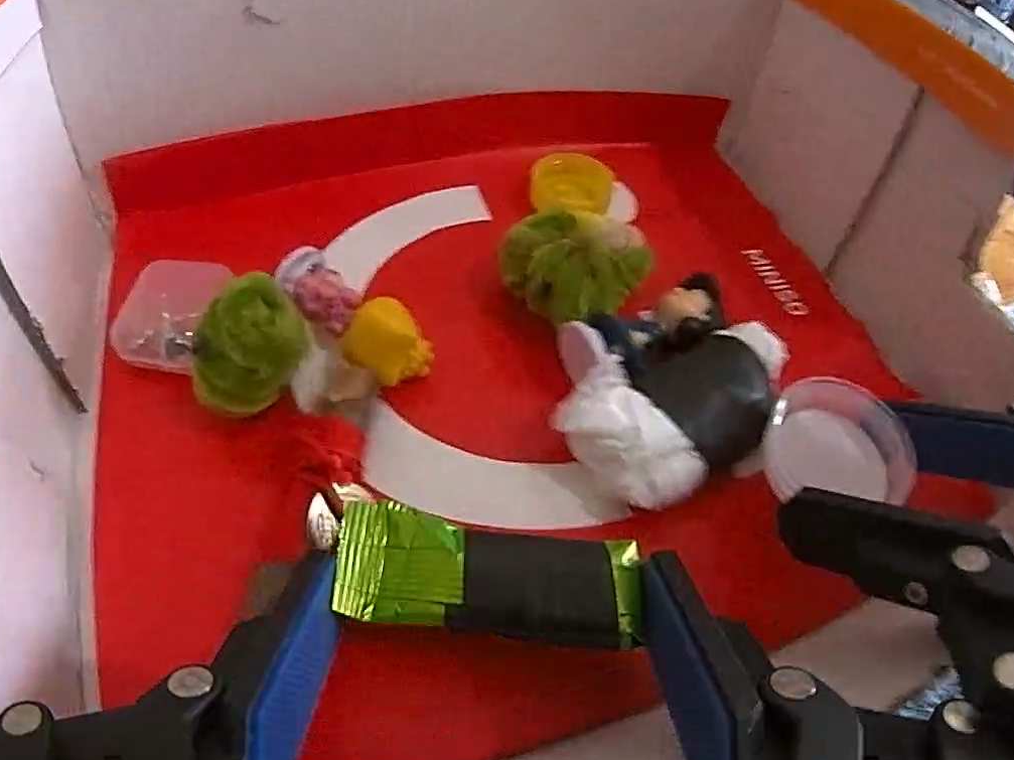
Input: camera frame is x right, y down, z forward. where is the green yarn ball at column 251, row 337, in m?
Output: (-0.057, -0.016, 0.138)
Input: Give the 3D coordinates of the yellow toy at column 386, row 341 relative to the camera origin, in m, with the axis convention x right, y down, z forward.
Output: (-0.027, -0.017, 0.156)
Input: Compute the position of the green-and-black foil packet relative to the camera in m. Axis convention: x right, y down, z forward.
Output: (-0.016, 0.031, 0.114)
